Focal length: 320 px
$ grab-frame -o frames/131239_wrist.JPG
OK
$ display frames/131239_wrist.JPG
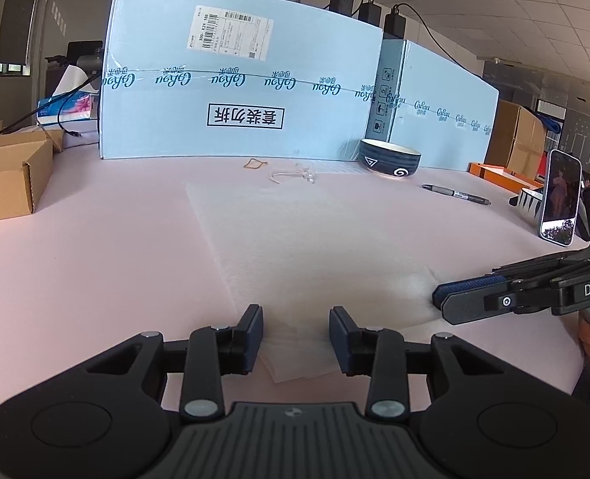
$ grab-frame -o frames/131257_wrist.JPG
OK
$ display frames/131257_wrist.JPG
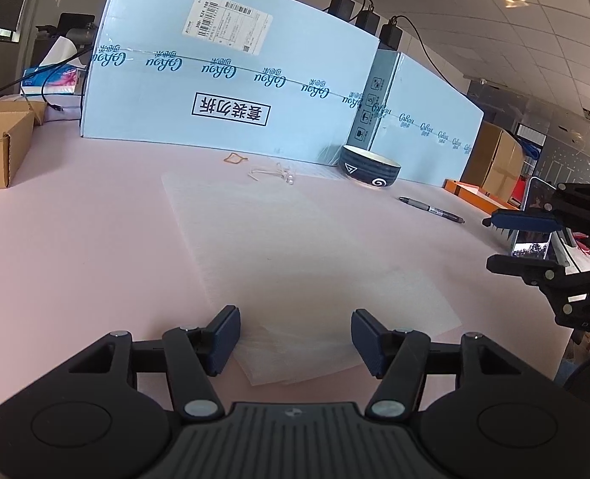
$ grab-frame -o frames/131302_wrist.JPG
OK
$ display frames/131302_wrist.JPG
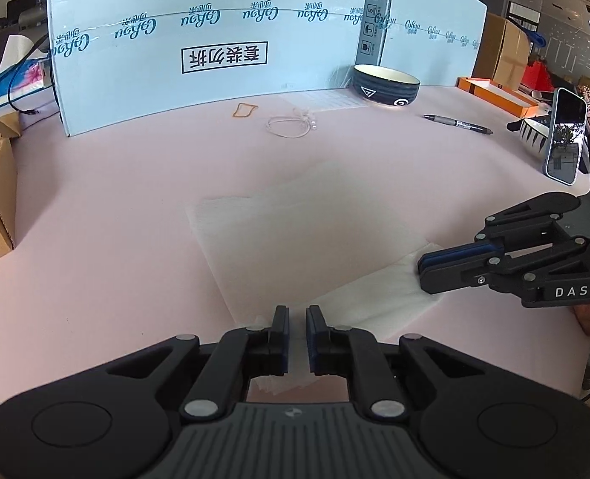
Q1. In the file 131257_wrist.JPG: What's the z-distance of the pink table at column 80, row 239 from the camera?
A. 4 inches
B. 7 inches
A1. B.

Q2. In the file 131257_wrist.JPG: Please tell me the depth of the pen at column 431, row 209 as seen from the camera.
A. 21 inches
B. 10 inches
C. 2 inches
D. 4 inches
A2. A.

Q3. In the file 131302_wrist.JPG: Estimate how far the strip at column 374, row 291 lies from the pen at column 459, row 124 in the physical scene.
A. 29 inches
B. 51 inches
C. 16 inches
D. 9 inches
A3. C.

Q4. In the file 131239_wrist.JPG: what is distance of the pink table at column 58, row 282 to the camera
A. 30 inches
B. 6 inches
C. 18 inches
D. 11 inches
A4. B.

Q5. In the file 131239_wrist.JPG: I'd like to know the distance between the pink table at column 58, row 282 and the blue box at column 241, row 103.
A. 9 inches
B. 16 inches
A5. B.

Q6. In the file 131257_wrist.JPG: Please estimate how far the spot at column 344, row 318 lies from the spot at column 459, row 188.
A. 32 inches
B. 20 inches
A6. A.

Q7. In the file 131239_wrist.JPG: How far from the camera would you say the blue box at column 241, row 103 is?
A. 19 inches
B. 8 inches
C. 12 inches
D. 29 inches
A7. A.

